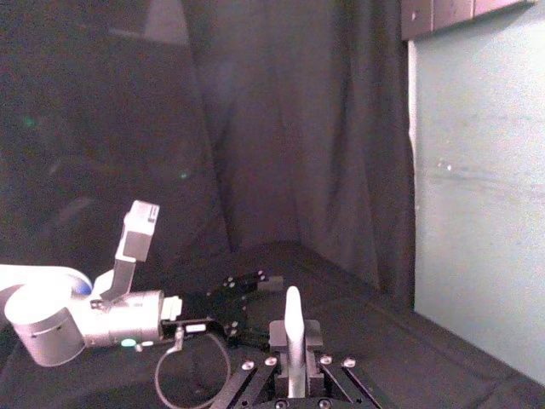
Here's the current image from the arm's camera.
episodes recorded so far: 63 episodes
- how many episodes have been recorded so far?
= 63 episodes
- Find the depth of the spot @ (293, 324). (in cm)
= 14.8
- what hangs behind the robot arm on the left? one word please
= curtain
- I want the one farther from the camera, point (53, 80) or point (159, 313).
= point (53, 80)
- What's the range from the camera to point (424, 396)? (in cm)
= 39.0
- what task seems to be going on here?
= it's not clear, but two robot grippers are out over a dark cloth surface with no obvious object being handled.
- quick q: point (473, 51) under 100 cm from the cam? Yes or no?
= Yes
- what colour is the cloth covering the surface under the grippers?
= the cloth is black or very dark grey.
